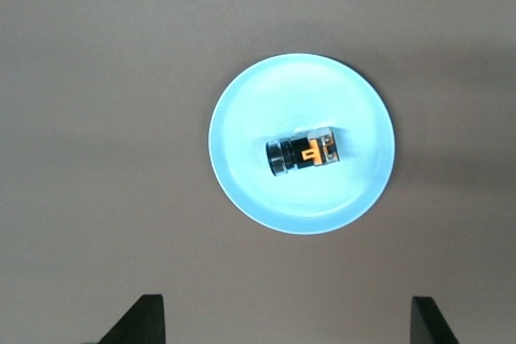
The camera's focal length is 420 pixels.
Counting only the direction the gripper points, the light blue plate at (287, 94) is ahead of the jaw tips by 258 mm.
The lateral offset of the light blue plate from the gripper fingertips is 16 mm to the left.
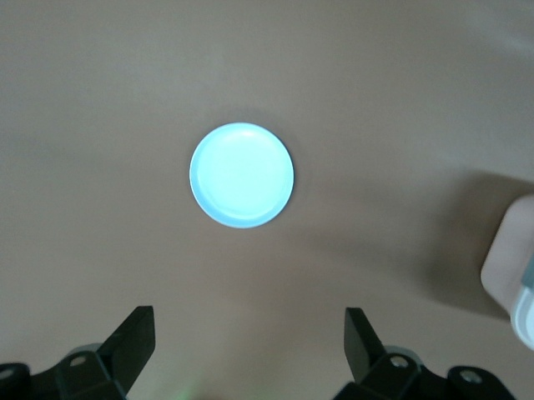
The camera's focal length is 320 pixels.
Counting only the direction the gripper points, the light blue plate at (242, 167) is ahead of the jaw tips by 427 mm.
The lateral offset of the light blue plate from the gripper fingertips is 39 mm to the left.
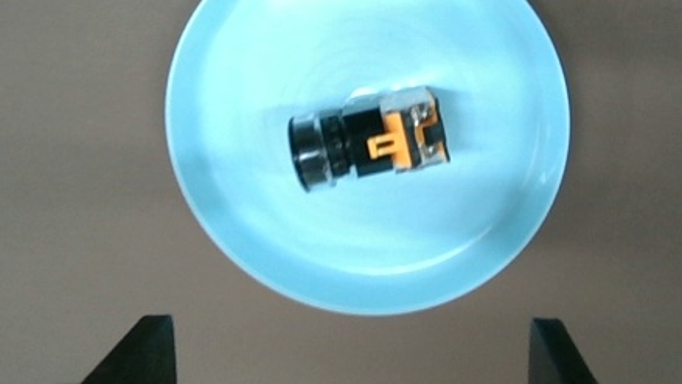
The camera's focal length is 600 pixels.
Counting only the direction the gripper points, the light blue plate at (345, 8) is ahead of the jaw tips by 119 mm.
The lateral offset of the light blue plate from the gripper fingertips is 10 mm to the left.
